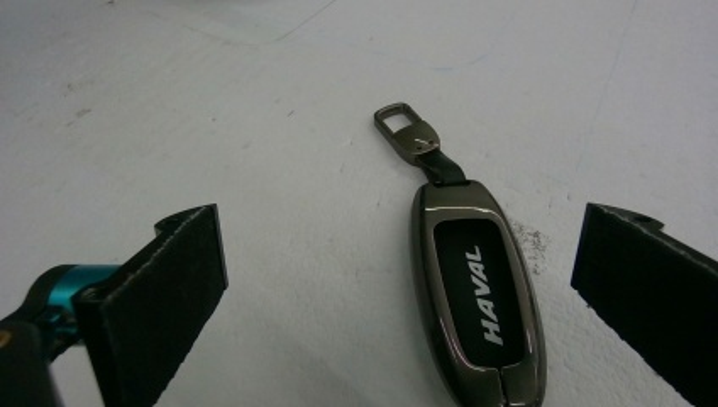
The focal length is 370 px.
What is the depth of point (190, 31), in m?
0.269
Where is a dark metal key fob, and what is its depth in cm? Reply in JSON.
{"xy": [474, 292], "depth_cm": 13.1}
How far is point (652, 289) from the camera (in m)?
0.071
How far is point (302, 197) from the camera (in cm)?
17.5
